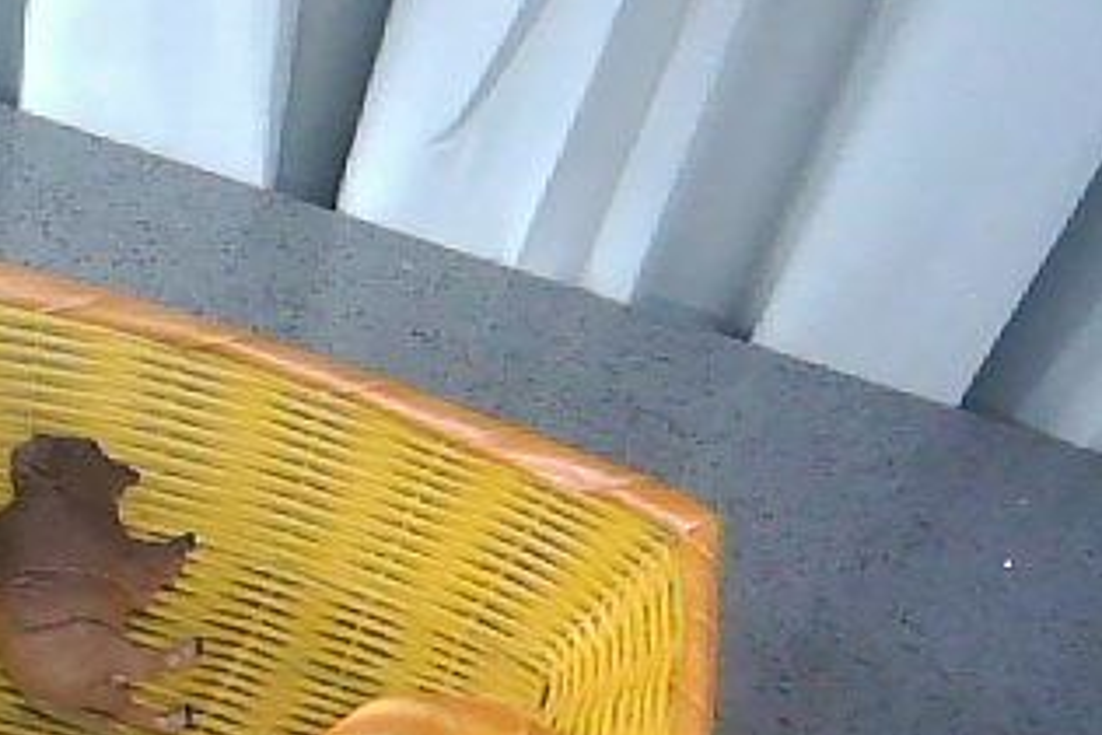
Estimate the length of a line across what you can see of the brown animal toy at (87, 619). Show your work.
Real span ≈ 8.7 cm
Edges: (76, 440), (95, 730)
Span in pixels = √((95 − 76)² + (730 − 440)²) = 291 px
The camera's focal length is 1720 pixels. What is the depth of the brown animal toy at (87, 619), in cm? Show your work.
Distance = focal length × real span ÷ span in pixels = 1720 × 8.7 ÷ 291 = 51.4 cm
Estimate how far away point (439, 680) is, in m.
0.545
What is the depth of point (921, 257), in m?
0.695
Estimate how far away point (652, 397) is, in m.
0.688
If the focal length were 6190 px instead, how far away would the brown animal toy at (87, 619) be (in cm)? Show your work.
Distance = focal length × real span ÷ span in pixels = 6190 × 8.7 ÷ 291 = 185.1 cm
